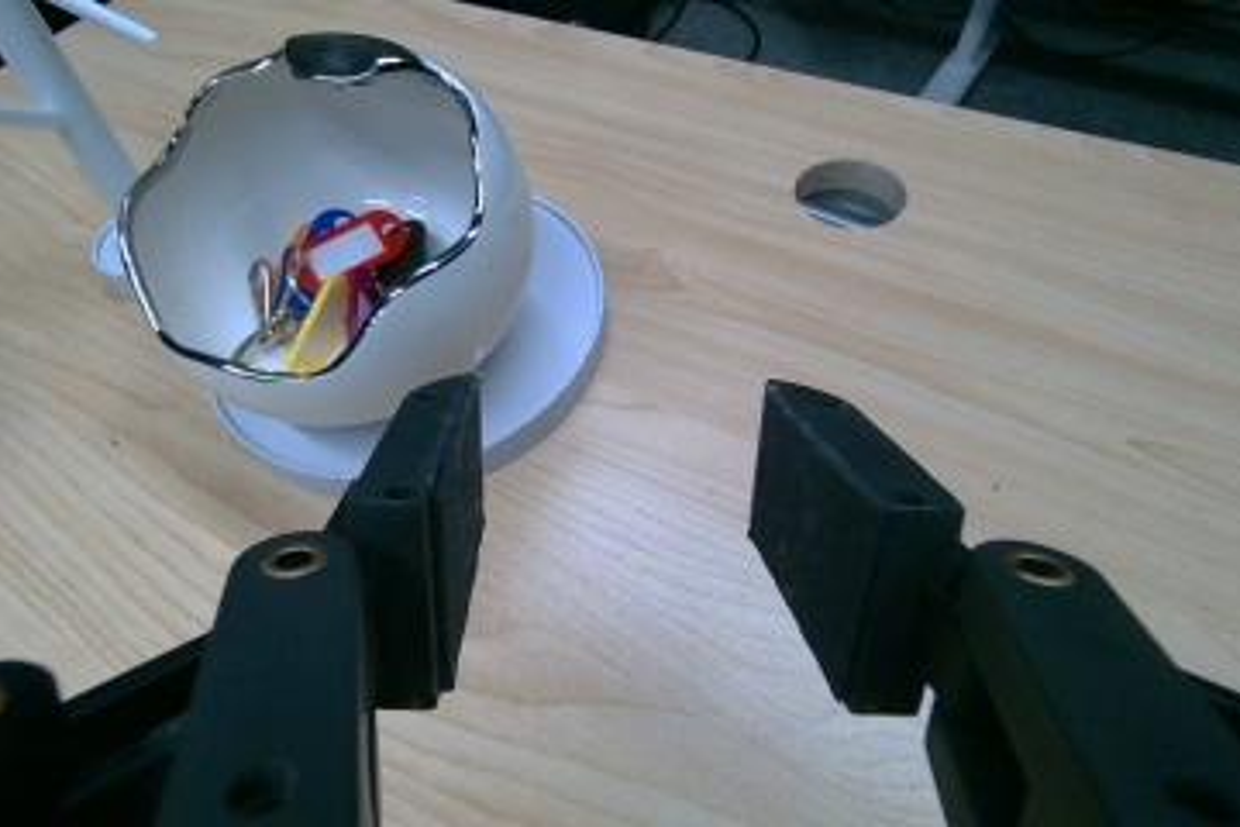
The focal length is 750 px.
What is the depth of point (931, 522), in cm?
7.3
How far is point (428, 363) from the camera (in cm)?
23.1
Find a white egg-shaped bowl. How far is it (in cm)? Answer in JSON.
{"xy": [339, 122], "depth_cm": 29.1}
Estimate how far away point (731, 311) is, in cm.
31.3
